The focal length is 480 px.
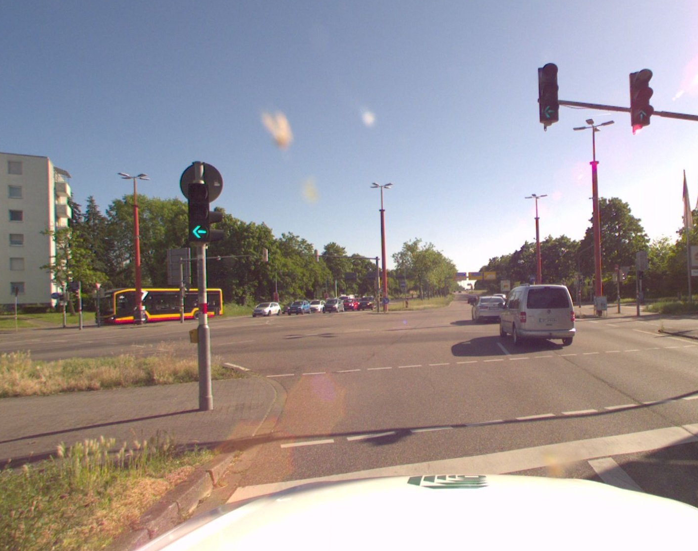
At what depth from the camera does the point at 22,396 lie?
9.71m

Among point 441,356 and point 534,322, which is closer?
point 441,356

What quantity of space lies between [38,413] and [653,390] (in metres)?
9.21

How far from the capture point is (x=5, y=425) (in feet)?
23.7

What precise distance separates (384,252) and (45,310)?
38469 millimetres

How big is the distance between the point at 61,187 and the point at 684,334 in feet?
238

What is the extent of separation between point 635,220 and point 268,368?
62705mm

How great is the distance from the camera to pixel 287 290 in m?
79.2

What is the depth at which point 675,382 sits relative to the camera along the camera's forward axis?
23.3 feet

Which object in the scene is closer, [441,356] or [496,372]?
[496,372]

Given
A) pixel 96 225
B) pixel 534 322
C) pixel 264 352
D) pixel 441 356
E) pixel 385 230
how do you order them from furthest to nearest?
pixel 96 225 > pixel 385 230 > pixel 264 352 > pixel 534 322 > pixel 441 356

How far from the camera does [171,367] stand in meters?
10.4

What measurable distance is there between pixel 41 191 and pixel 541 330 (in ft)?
221

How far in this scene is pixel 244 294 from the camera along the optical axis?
72.4 meters

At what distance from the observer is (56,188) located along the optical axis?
68.8 m

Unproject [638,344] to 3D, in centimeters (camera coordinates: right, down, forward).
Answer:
(848, 199, 1264)

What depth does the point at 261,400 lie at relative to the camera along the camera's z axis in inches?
304

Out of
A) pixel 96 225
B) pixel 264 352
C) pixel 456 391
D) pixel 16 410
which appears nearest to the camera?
pixel 456 391

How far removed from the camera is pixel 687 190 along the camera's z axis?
30641mm

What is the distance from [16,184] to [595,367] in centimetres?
7074

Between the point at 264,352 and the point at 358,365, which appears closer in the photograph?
the point at 358,365

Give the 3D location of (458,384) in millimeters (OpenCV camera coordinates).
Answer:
(1964, 1894, 8132)

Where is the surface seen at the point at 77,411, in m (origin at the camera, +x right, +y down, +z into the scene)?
(-3.79, 1.97, 7.80)
